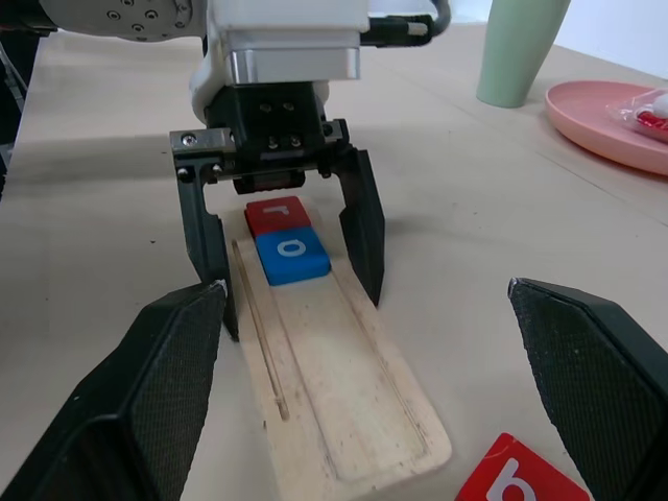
Looking through the camera, the spot at (479, 425) is about 150mm away.
Of the spot at (125, 24) and the spot at (462, 212), the one nearer the lens is the spot at (125, 24).
Relative to the camera, the spot at (422, 337) sits at a depth of 179mm.
Relative to the spot at (365, 341), the spot at (46, 120) is further back by 160mm.
